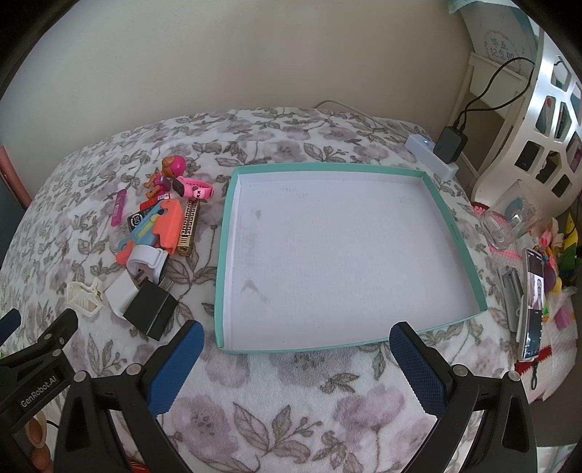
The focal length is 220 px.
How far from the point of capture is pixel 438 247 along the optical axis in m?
0.258

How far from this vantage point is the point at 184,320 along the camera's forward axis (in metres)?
0.210

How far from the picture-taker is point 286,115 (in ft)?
1.406

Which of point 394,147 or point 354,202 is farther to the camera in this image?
point 394,147

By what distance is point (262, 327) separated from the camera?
0.208 metres

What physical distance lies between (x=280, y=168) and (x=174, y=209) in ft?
0.495

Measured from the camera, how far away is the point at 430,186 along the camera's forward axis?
0.289 m

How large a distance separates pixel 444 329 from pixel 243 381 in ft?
0.733

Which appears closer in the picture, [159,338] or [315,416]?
[315,416]

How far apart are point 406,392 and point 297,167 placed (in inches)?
11.96

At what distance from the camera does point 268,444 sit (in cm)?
15.0

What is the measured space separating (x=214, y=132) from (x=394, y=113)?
1.497 feet

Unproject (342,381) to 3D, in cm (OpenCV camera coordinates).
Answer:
(4.4, 11.7, 18.3)

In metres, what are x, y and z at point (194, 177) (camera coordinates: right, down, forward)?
(-0.162, -0.128, 0.320)

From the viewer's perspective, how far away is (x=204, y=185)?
0.299m

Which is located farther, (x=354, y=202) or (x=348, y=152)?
(x=348, y=152)

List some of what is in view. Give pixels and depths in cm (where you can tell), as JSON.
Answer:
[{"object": "plugged-in charger", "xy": [451, 144], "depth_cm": 28.9}, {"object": "white cut-out headboard", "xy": [546, 109]}]

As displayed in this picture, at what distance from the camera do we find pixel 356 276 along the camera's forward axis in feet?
0.775
